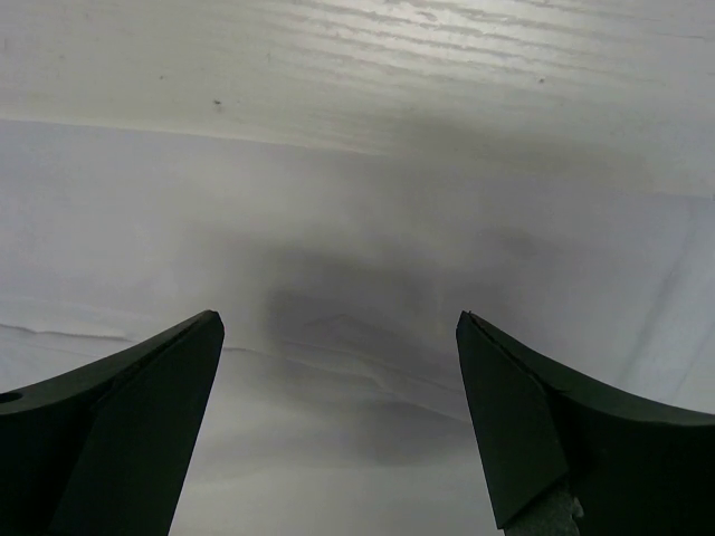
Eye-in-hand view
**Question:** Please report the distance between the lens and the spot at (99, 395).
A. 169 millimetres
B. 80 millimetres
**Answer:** B

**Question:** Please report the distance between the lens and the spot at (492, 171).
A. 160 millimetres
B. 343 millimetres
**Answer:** A

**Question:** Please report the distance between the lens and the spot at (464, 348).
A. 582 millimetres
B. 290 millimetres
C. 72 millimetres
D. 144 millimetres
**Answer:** D

